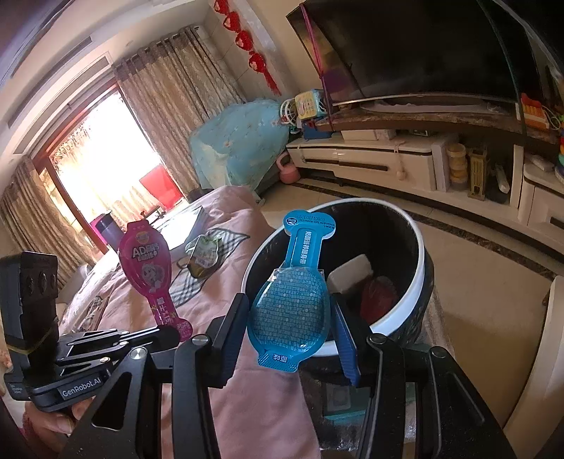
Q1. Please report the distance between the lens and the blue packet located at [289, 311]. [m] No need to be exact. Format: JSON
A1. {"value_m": 0.11}

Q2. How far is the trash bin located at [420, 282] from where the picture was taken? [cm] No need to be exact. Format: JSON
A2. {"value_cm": 15}

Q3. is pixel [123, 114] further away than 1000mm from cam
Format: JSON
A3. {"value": true}

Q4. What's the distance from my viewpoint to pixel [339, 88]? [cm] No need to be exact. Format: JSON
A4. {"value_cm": 101}

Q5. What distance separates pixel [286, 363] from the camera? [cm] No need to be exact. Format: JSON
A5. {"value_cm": 9}

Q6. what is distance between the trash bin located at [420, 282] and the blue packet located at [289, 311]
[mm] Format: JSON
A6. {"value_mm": 111}

